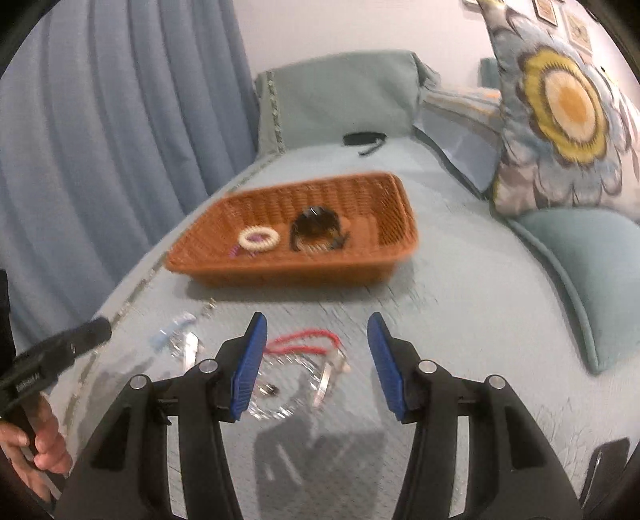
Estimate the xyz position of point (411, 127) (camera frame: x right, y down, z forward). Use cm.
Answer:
(40.0, -57.7, 90.4)

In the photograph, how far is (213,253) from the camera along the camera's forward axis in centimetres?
33.8

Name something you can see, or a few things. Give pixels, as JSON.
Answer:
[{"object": "cream coil bracelet", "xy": [259, 238]}, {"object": "red cord", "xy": [304, 339]}, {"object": "wicker basket", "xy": [280, 271]}]

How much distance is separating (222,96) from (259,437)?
1.180 m

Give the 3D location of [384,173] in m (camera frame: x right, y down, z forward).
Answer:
(0.091, -0.120, 0.319)

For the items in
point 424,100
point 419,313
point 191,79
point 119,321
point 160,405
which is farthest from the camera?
point 424,100

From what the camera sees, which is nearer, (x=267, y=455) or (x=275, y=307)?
(x=267, y=455)

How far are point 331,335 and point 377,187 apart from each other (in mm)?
220

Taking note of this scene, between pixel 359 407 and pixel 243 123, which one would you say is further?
pixel 243 123

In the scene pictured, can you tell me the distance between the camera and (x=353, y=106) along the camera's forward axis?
0.926 metres

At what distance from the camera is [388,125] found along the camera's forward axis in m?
0.926

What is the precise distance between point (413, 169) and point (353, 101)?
616mm

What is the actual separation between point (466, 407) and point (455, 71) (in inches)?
56.82

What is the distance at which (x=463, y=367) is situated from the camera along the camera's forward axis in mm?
161

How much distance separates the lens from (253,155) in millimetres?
1149

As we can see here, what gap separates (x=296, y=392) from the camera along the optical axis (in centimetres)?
17.4

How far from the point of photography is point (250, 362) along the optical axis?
85mm

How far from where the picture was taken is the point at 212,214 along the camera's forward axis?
0.354 meters
